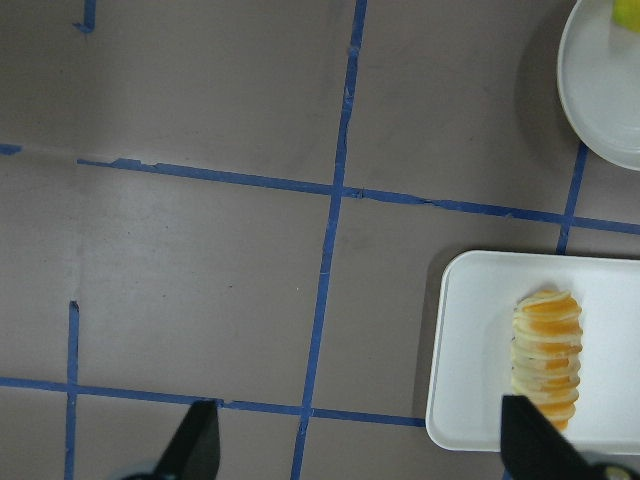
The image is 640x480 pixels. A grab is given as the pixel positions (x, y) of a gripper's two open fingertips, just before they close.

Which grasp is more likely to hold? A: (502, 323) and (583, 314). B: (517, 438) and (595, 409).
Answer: A

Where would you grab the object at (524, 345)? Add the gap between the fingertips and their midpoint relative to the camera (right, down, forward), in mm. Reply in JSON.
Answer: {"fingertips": [[500, 358], [582, 353]], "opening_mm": 88, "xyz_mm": [229, 121, 484]}

